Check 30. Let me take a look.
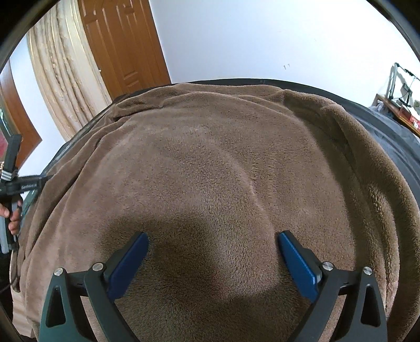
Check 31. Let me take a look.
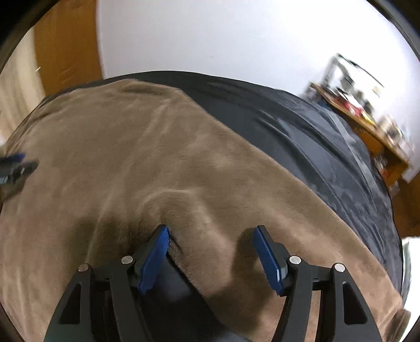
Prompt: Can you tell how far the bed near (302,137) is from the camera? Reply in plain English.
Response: It's 237 mm away.

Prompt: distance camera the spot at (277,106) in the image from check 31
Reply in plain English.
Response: Looks like 286 mm.

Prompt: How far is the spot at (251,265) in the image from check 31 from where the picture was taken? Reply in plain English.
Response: Roughly 105 mm.

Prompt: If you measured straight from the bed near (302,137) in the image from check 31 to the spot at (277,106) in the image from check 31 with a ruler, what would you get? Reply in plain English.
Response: Roughly 94 mm in a straight line.

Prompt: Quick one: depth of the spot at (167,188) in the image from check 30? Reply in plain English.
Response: 135 mm, roughly.

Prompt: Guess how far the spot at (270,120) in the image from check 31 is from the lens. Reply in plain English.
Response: Roughly 251 mm.

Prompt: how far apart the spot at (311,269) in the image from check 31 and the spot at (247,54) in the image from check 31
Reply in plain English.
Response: Somewhere around 1500 mm.

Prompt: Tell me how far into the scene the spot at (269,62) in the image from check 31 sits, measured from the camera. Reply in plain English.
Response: It's about 1036 mm away.

